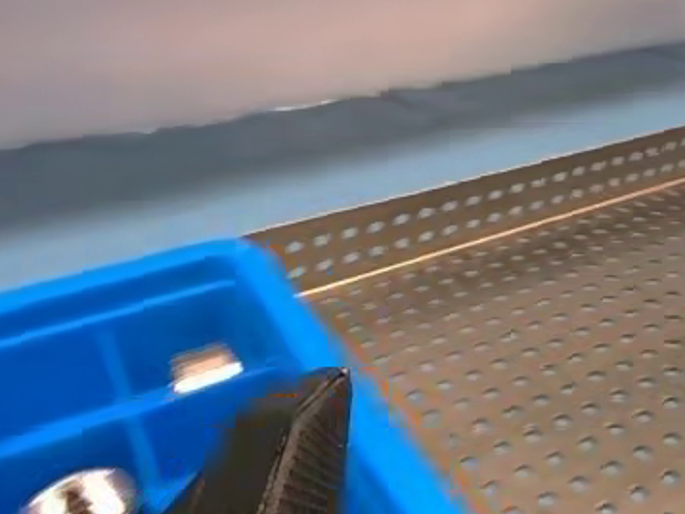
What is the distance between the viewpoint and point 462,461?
277 mm

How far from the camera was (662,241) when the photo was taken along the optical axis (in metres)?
0.405

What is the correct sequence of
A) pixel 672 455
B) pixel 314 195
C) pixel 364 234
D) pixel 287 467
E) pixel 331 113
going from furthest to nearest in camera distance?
pixel 331 113
pixel 314 195
pixel 364 234
pixel 672 455
pixel 287 467

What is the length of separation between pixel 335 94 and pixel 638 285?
1.115 ft

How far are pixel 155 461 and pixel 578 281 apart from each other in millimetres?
226

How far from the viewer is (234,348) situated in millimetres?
298

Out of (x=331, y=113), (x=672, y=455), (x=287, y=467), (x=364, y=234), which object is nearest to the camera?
(x=287, y=467)

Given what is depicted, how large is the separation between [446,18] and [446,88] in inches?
2.34

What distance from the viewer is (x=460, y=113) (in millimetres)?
603

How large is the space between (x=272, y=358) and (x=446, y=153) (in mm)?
314

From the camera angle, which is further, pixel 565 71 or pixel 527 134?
pixel 565 71

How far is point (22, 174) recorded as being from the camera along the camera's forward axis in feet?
1.737

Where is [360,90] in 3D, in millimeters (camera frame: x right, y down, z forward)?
(16, -139, 642)

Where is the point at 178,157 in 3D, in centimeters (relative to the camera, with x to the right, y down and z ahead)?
(-11.1, -6.9, 54.6)

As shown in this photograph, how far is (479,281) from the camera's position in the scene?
0.382m

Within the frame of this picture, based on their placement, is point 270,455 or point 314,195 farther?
point 314,195

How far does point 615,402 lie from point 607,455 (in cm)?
3.1

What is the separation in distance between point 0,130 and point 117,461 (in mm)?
368

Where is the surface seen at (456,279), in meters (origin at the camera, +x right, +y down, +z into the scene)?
(0.059, 0.012, 0.384)

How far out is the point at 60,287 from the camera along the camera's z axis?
286 mm

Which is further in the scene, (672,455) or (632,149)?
(632,149)

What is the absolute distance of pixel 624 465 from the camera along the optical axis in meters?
0.269

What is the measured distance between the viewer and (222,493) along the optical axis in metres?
0.074
